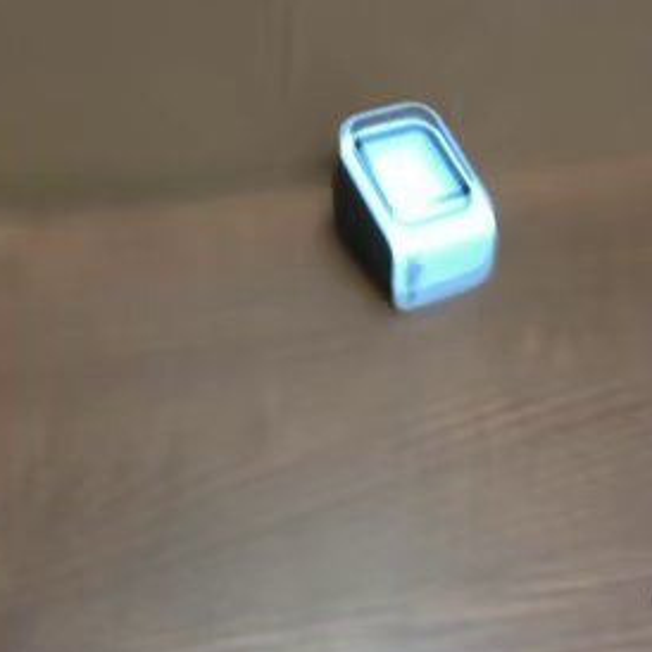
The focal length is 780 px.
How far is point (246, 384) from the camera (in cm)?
52.6
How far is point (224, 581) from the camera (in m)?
0.43
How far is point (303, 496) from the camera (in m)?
0.47
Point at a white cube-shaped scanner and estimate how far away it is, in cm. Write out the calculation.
Location: (408, 191)
Edges: (362, 111), (454, 294)
Span in the image = sqrt((454 - 362)^2 + (294 - 111)^2) = 205 px
Actual span ≈ 15.5 cm
Distance = focal length * actual span / span in the image = 780 * 15.5 / 205 = 59.0 cm
